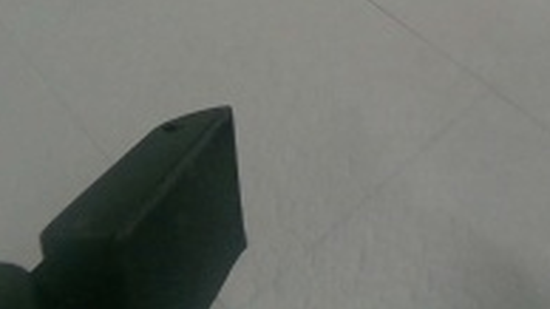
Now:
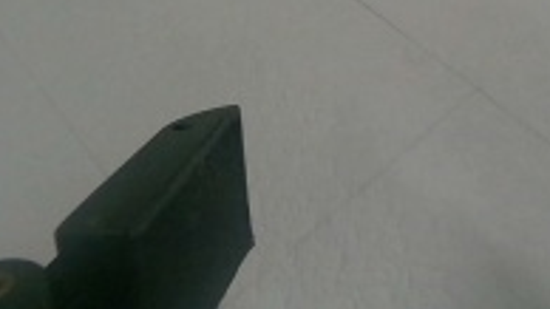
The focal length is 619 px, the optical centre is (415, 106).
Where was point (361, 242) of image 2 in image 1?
[379, 241]
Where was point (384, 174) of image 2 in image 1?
[400, 173]
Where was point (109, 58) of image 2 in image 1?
[121, 59]
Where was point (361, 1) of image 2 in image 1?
[373, 2]
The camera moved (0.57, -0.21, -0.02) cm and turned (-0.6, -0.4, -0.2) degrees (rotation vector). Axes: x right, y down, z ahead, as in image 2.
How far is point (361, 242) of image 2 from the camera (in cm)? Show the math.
Same point in image 1: (379, 241)
Lens distortion: small
Without the rotation = (379, 241) rotated by (0.6, 0.4, 0.2) degrees = (383, 234)
Parallax in x = 383 - 361 = 22 px
Pixels from centre = 383 - 415 = -32 px
Depth = (focal length * move right - pixels from centre * move ahead) / parallax = (619 * 0.57 - (-32) * (-0.02)) / 22 = (352.83 - 0.64) / 22 = 352.19 / 22 = 16.0 cm
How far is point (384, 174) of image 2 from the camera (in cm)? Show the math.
Same point in image 1: (400, 173)
Lens distortion: small
Without the rotation = (400, 173) rotated by (0.6, 0.4, 0.2) degrees = (404, 166)
Parallax in x = 404 - 384 = 20 px
Pixels from centre = 404 - 415 = -11 px
Depth = (focal length * move right - pixels from centre * move ahead) / parallax = (619 * 0.57 - (-11) * (-0.02)) / 20 = (352.83 - 0.22) / 20 = 352.61 / 20 = 17.6 cm
